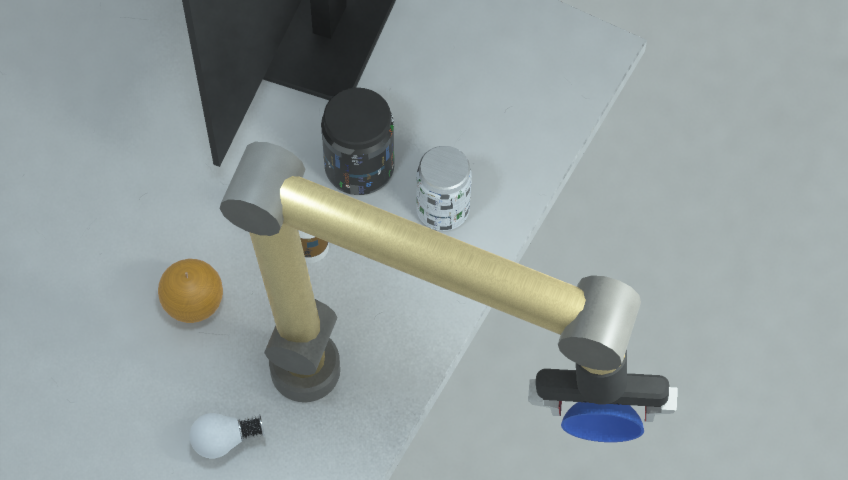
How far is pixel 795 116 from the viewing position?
3.161 m

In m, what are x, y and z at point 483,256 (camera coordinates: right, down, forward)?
(0.055, 0.015, 1.604)

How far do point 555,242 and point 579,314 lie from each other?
57.13 inches

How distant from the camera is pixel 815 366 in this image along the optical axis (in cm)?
292.6

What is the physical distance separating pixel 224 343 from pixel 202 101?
0.987 ft

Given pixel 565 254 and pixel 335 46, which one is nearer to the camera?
pixel 335 46

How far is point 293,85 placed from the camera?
7.121 ft

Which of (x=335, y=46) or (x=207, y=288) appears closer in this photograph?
(x=207, y=288)

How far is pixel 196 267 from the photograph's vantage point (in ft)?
6.510

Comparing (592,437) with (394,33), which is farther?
(394,33)

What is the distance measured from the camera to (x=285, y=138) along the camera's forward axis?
7.035 ft

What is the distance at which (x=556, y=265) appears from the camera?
301.2 cm

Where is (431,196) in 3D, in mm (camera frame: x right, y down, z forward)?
(9, -51, 2012)

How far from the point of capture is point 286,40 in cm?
220.1

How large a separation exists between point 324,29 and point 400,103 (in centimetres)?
13.7

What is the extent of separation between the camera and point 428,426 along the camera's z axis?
286.8cm

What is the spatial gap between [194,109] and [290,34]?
0.159m
